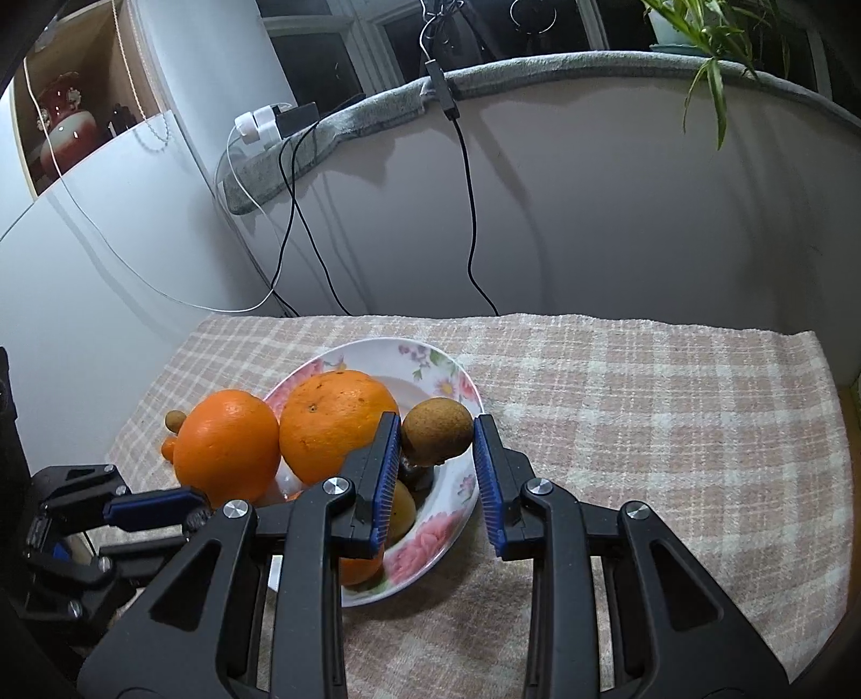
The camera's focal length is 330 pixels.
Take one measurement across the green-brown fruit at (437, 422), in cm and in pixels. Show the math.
Actual size ~ 2.5 cm
Endpoints: (437, 397), (437, 464)
Apparent size = 464 - 397 = 67 px
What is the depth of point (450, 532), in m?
0.12
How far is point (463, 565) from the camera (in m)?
0.14
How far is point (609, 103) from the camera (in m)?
0.21
